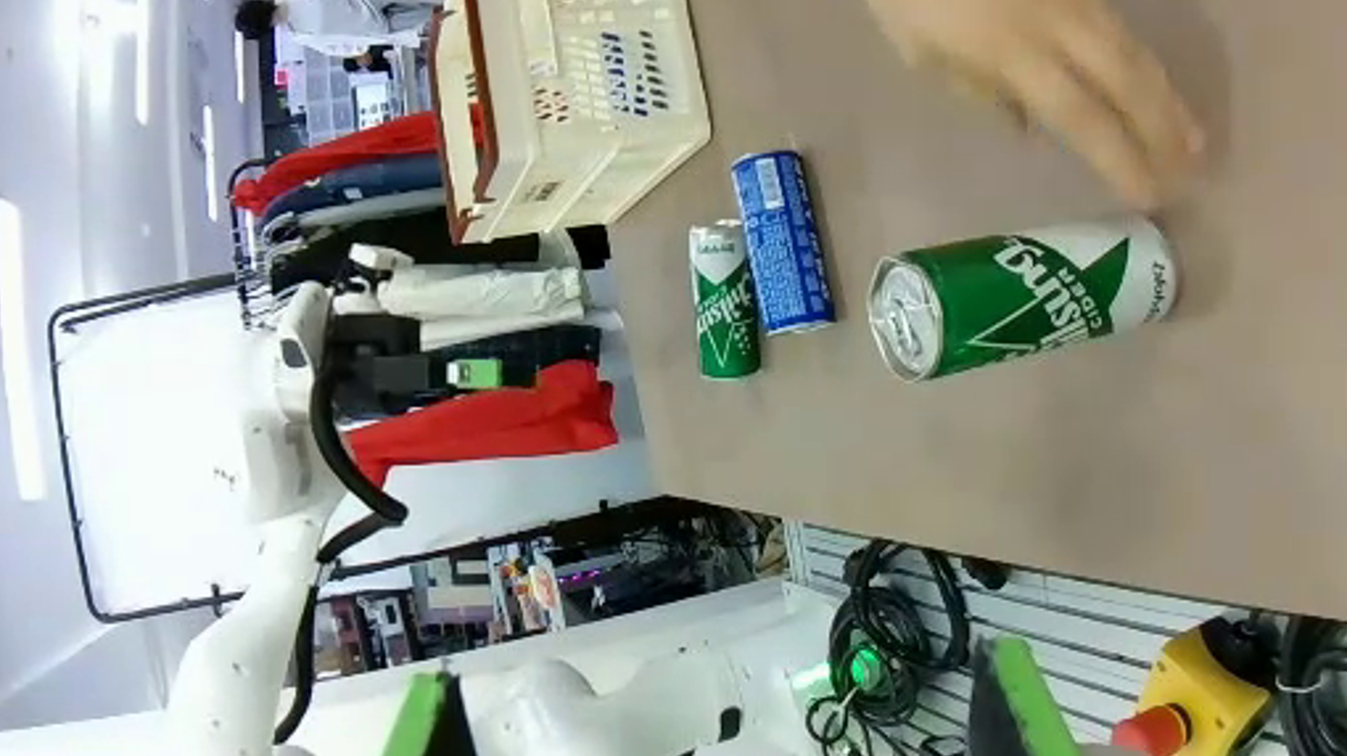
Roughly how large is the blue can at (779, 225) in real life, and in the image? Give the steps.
True span ~ 12.8 cm
Edge pixels: (766, 155), (800, 329)
Apparent span = sqrt((800 - 766)**2 + (329 - 155)**2) = 177 px
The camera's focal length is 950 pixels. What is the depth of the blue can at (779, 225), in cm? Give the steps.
Distance = focal length * true span / apparent span = 950 * 12.8 / 177 = 68.7 cm
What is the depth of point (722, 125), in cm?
82.8
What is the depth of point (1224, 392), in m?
0.38
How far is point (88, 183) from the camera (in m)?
3.79
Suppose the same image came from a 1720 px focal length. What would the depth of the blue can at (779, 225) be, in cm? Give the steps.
Distance = focal length * true span / apparent span = 1720 * 12.8 / 177 = 124.4 cm
